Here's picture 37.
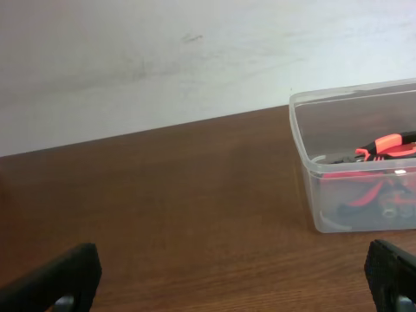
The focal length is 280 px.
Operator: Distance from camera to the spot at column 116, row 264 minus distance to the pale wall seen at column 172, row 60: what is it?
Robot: Approximately -237 mm
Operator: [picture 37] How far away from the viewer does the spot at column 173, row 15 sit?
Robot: Approximately 526 mm
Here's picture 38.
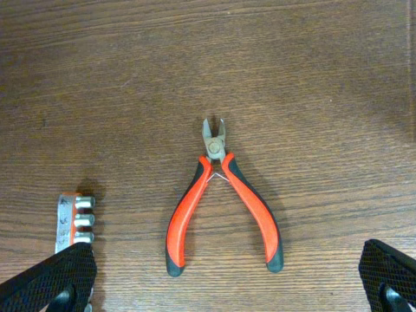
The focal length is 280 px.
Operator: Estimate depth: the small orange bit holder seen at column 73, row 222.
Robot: Approximately 202 mm
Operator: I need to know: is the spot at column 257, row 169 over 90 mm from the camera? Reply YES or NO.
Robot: YES
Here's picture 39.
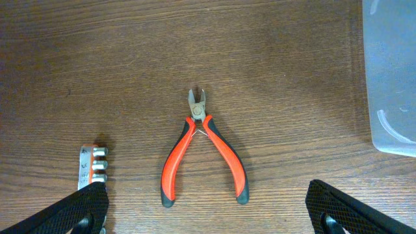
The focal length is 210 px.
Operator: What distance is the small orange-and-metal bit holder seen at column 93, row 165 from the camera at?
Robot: Approximately 195 mm
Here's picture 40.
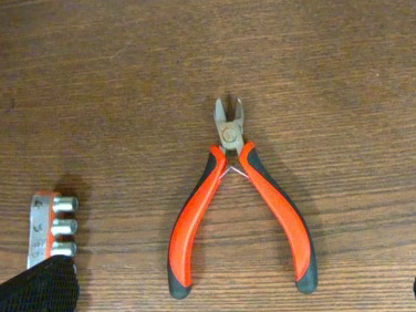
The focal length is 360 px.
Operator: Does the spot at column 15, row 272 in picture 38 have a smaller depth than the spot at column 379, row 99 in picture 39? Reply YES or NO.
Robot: NO
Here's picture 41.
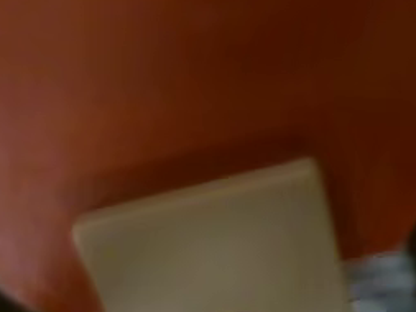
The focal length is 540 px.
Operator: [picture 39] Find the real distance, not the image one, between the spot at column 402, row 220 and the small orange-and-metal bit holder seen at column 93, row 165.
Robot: Approximately 266 mm
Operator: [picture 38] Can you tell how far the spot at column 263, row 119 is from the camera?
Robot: Approximately 199 mm
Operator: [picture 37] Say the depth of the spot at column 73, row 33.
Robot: Approximately 550 mm
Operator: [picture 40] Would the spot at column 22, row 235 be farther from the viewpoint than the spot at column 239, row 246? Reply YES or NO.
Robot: YES
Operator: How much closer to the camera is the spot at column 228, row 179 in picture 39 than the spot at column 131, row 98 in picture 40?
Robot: 30 mm
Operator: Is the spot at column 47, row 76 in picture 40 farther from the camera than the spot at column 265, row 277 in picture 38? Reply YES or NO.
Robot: YES
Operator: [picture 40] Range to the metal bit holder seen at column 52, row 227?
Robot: Approximately 208 mm
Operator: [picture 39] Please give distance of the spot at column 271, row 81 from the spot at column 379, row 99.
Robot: Approximately 94 mm
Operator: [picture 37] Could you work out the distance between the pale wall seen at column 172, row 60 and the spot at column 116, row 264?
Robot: Approximately 393 mm
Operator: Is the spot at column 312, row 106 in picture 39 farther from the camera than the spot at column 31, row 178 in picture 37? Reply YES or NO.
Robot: NO
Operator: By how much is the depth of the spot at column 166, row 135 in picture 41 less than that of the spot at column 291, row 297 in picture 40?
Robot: 114 mm
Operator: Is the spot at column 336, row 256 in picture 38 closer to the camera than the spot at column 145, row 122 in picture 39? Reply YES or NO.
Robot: YES
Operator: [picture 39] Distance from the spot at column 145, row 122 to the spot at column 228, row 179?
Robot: Approximately 96 mm
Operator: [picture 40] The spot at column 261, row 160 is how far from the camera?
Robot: Approximately 197 mm
